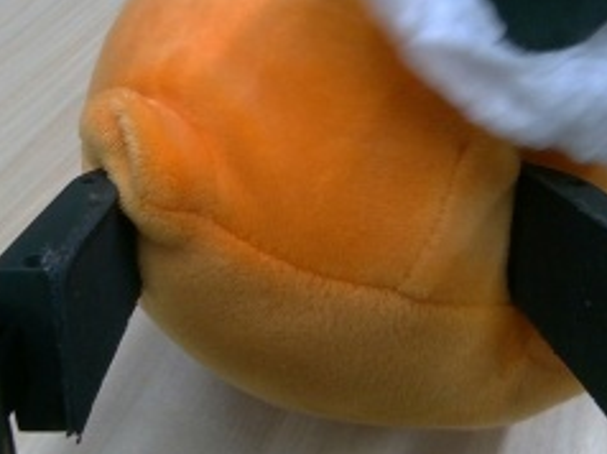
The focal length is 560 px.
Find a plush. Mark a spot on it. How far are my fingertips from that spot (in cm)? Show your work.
Where the fingertips would meet: pixel (322, 197), depth ≈ 11.4 cm
Plush: pixel (309, 179), depth ≈ 7.9 cm
Ahead = object depth − fingertip depth = 7.9 − 11.4 = -3.5 cm
Right of the fingertips ≈ -0.5 cm
Down from the fingertips ≈ -0.5 cm
Straight-line distance = √(ahead² + right² + down²) = √((-3.5)² + (-0.5)² + (-0.5)²) = 3.6 cm
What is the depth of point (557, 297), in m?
0.078
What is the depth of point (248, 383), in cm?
9.0
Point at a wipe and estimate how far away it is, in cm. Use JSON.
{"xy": [592, 100], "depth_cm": 7.7}
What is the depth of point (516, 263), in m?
0.085
